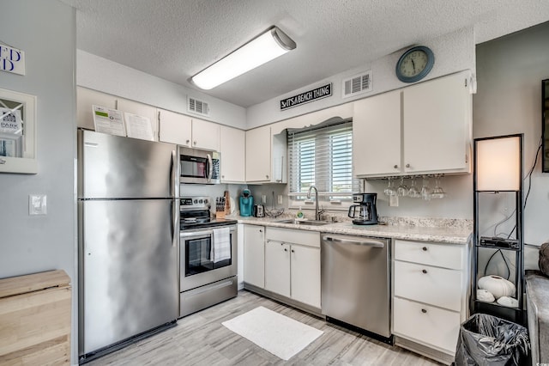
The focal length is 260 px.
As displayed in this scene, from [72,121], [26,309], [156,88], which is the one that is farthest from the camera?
[156,88]

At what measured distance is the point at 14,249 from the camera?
1.52 metres

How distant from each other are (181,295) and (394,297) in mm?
1954

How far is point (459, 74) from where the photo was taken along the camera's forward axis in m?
2.06

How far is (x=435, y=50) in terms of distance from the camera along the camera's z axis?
2.17m

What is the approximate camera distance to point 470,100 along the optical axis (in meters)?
2.07

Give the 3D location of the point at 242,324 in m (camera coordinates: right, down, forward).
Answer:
(-0.31, 1.35, 2.44)

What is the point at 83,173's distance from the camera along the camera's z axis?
1.93 m

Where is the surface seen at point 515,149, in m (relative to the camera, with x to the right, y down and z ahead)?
(1.70, -0.24, 1.81)

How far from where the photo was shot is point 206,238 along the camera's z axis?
2.78 meters

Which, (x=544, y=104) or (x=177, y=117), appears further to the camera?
(x=177, y=117)

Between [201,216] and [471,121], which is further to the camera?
[201,216]

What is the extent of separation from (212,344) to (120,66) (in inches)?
109

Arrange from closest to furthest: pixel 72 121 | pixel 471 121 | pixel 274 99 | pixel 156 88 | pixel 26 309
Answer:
pixel 26 309, pixel 72 121, pixel 471 121, pixel 156 88, pixel 274 99

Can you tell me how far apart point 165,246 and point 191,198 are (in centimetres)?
101

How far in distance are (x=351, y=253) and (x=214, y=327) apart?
145 centimetres

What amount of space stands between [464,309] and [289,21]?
2.44 metres

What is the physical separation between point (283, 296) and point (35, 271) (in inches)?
85.4

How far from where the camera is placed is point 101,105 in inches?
97.7

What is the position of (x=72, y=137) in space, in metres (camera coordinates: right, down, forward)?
(-1.39, -0.32, 1.76)

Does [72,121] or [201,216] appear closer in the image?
[72,121]

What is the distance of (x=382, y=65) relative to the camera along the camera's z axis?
97.9 inches

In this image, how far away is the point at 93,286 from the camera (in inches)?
77.2
